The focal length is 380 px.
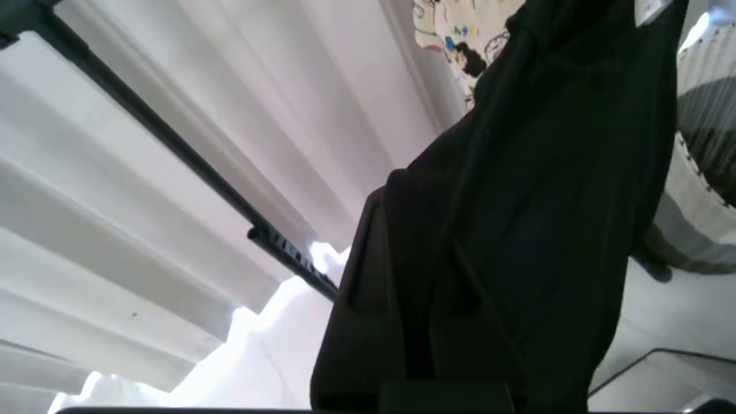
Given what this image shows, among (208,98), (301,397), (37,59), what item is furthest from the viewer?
(301,397)

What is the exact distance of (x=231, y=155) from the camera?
3.303 feet

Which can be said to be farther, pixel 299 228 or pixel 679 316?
pixel 299 228

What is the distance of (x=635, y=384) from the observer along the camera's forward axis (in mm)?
727

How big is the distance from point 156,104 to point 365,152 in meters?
0.563

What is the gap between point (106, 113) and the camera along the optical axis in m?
0.792

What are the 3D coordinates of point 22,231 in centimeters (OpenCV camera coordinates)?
(-82.0, 5.9, 88.5)

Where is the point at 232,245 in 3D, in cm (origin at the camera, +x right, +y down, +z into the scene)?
(-42.0, 12.1, 118.3)

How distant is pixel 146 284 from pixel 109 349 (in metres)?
0.337

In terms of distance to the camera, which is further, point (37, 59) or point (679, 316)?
point (679, 316)

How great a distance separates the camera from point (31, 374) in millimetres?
1266

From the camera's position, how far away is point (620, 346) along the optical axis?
0.933 m

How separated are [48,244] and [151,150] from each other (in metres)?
0.375

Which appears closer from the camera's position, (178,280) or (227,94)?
(227,94)

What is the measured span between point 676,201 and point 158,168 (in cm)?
113.9

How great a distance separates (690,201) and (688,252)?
21.7 centimetres

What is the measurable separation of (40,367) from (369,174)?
1.306 m

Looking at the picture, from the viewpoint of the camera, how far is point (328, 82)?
94.7 centimetres

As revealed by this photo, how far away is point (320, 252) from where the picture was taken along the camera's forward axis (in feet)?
4.536

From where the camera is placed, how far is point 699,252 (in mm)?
791

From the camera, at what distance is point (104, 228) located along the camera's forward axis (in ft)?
3.222

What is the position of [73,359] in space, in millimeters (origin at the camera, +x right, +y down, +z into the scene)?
(-968, 504, 1224)

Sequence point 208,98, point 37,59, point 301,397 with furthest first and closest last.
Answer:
1. point 301,397
2. point 208,98
3. point 37,59
